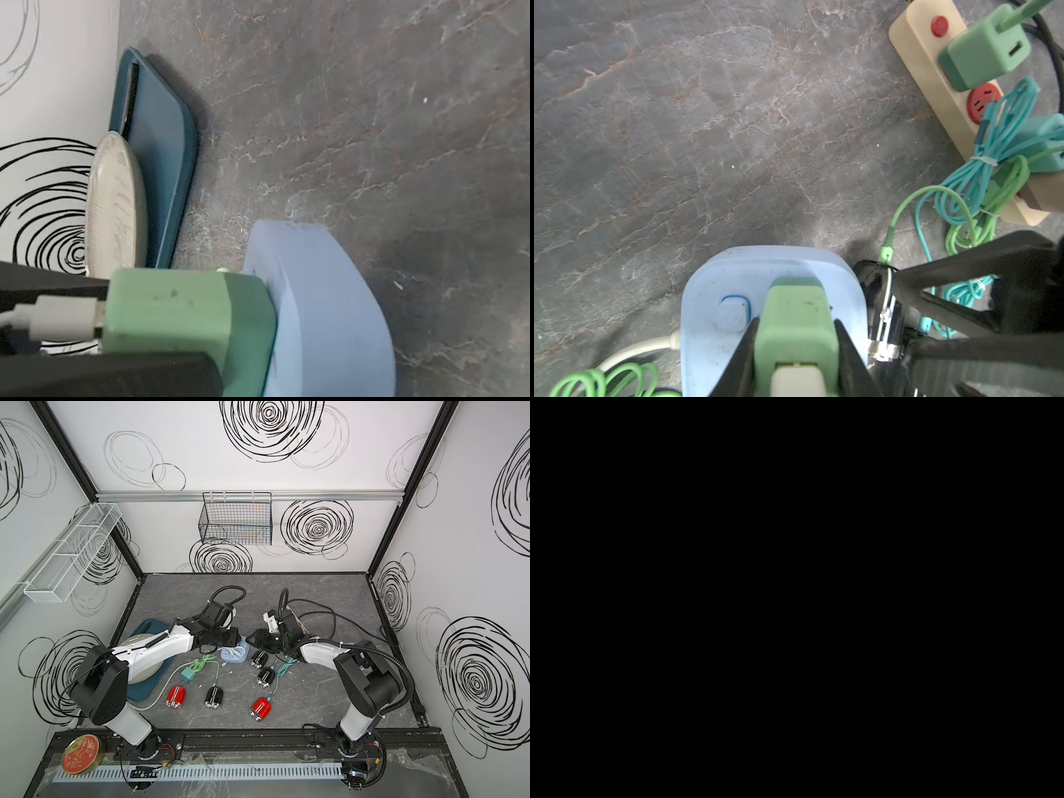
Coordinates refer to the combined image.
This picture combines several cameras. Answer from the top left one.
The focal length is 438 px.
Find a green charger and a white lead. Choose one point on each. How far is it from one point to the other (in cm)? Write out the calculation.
Green charger: pixel (183, 318), depth ≈ 11.5 cm
White lead: pixel (55, 315), depth ≈ 11.7 cm
Difference in the image plane ≈ 3.5 cm
Depth difference = 11.7 - 11.5 = 0.2 cm
Total distance = √(difference in the image plane² + depth difference²) = √(3.5² + 0.2²) = 3.5 cm
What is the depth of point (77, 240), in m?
0.629
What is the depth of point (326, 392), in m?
0.110
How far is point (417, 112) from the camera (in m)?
0.180
